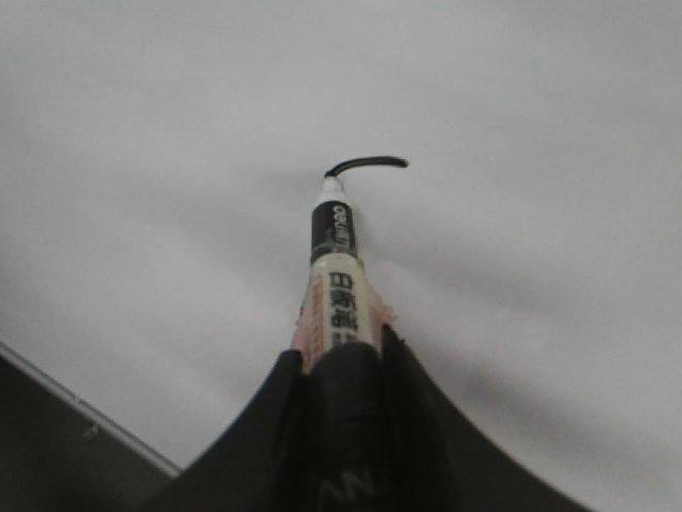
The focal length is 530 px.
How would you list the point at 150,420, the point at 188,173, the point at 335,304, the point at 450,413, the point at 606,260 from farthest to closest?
1. the point at 150,420
2. the point at 188,173
3. the point at 606,260
4. the point at 335,304
5. the point at 450,413

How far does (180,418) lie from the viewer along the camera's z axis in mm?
340

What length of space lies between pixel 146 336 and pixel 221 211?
0.117m

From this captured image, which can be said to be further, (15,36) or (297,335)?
(15,36)

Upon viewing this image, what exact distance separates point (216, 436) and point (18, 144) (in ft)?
0.653

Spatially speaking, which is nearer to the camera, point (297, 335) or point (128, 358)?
point (297, 335)

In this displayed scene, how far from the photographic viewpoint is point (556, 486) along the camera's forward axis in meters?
0.219

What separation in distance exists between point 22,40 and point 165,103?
0.273 ft

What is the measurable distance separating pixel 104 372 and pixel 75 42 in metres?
0.214

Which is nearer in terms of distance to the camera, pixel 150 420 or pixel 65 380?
pixel 150 420

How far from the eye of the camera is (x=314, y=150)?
20.6cm

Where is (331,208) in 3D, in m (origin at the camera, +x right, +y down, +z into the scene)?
(-0.003, -0.017, 0.187)

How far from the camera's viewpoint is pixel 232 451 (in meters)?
0.077

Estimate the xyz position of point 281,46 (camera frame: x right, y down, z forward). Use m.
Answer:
(-0.023, -0.080, 0.203)

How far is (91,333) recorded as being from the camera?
1.117ft

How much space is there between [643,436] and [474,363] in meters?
0.061

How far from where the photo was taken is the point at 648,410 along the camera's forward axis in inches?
7.16

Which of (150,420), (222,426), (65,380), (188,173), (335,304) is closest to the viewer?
(335,304)

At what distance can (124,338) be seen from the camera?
0.324 metres

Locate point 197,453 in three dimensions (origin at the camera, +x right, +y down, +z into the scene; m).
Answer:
(-0.094, 0.129, 0.351)

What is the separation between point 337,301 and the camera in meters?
0.139

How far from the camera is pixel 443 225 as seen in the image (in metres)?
0.189

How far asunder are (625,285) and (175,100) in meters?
0.187
